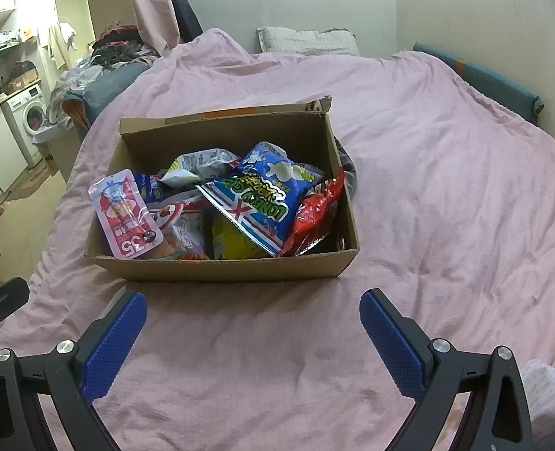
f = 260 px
> Point to a cardboard box, then give the depth in centimeters.
column 221, row 270, 24.4 centimeters
> What is the depth value of the red packet located at column 316, row 215? Use a full sentence.
The camera sees the red packet located at column 316, row 215 at a depth of 23.7 centimeters.
> Could you estimate how far the blue-and-green chip bag is from the camera? Use a full sentence.
From where the picture was taken, the blue-and-green chip bag is about 25.7 centimeters away.
